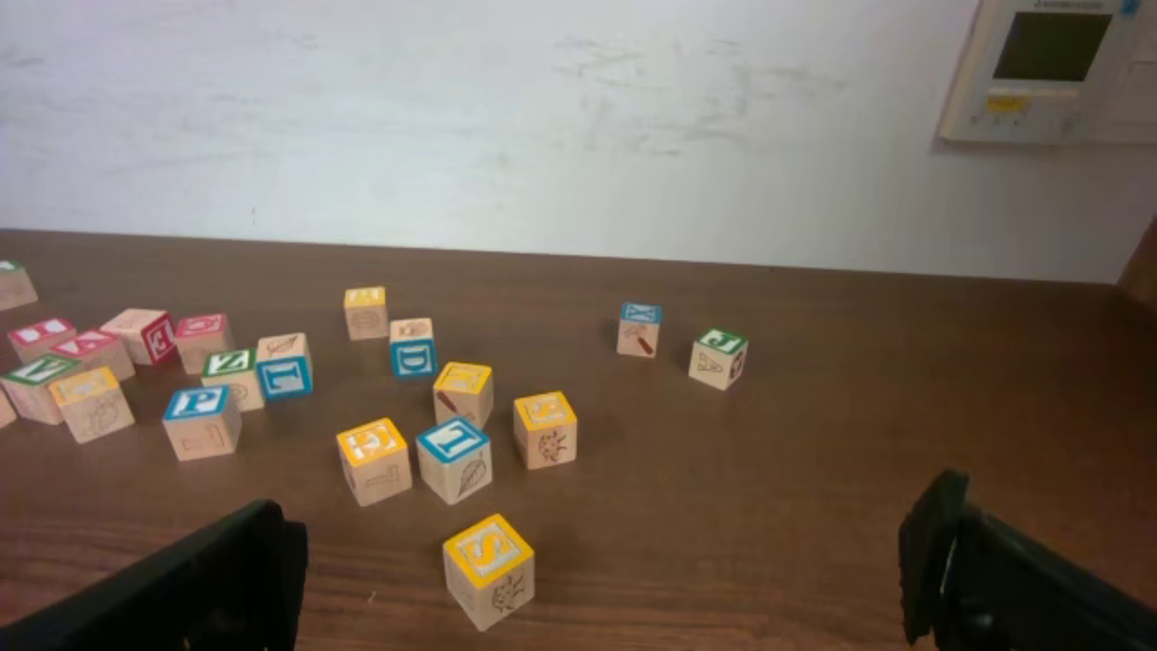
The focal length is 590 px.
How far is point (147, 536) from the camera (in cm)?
29.9
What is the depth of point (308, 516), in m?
0.314
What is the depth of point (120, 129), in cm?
58.7
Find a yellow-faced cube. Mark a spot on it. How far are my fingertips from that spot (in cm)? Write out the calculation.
Where the fingertips would meet: pixel (572, 538), depth ~ 9.5 cm
Yellow-faced cube: pixel (489, 554), depth ~ 25.7 cm
Forward = object depth - fingertip depth = 25.7 - 9.5 = 16.2 cm
Right of the fingertips ~ -3.7 cm
Down from the fingertips ~ 6.7 cm
Distance = sqrt(forward**2 + right**2 + down**2) = sqrt(16.2**2 + (-3.7)**2 + 6.7**2) = 17.9 cm
